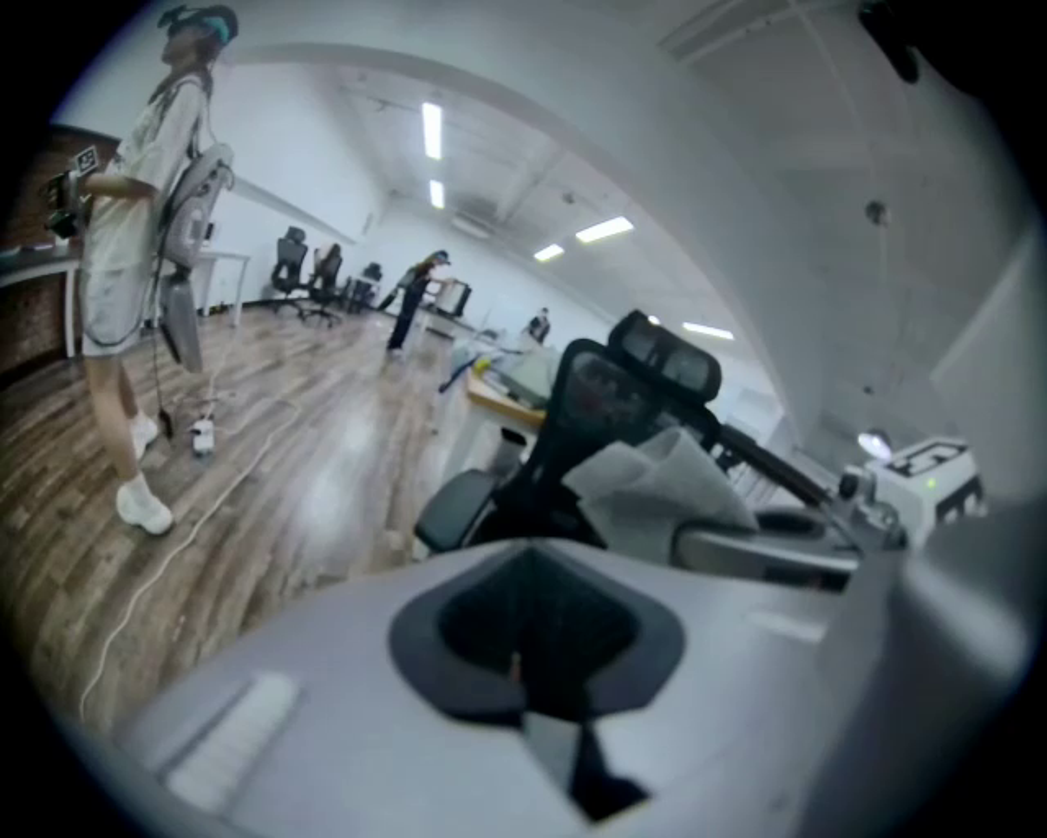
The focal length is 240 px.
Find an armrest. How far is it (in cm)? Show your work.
Location: (452, 511)
Endpoints: (435, 496), (477, 521)
Apparent size = √((477 − 435)² + (521 − 496)²) = 49 px
Physical size ≈ 8.3 cm
Distance = focal length × physical size ÷ apparent size = 240 × 8.3 ÷ 49 = 40.7 cm
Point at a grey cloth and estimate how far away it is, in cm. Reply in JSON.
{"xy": [663, 485], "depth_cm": 11.9}
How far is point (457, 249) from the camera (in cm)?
500.1
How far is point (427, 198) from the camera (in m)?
4.220
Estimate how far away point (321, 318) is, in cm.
305.8
